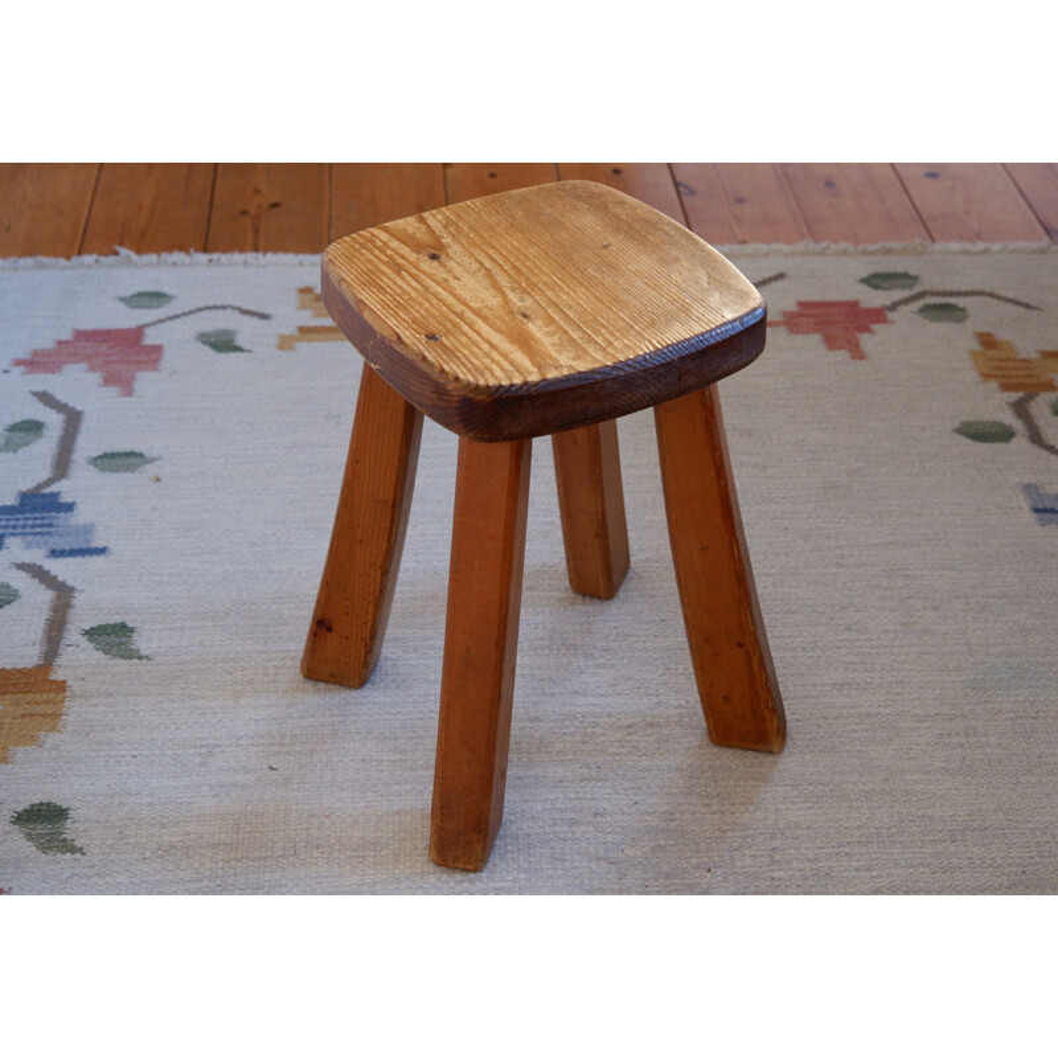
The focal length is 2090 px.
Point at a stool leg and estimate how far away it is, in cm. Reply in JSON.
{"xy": [478, 652], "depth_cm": 159.8}
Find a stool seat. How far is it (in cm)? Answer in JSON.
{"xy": [541, 311], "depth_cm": 152.6}
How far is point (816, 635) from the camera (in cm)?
188.9
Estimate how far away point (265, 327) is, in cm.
232.3
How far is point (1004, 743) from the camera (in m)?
1.78
